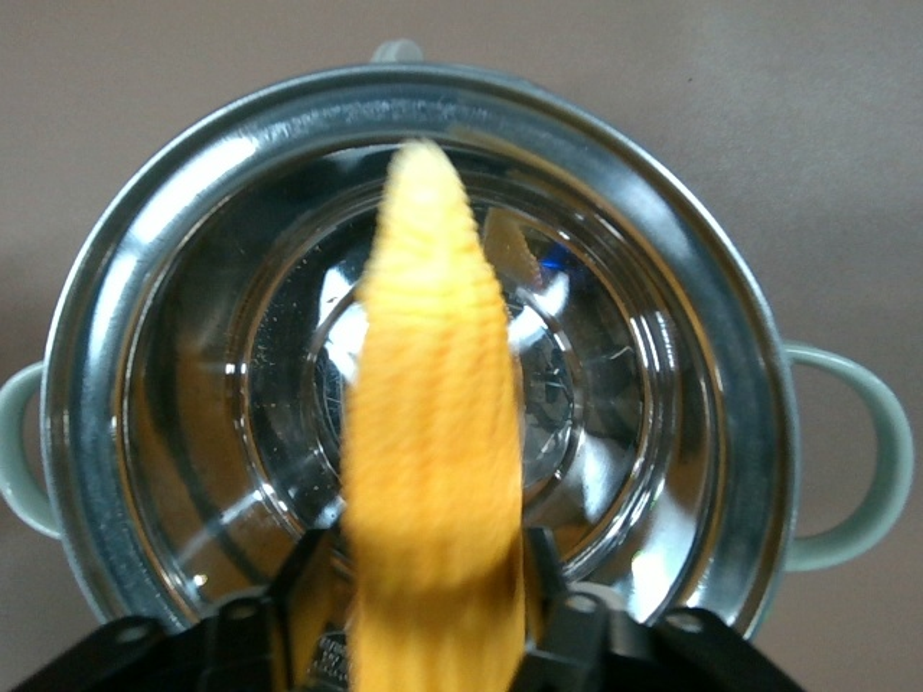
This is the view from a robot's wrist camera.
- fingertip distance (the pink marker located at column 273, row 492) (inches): Not found.
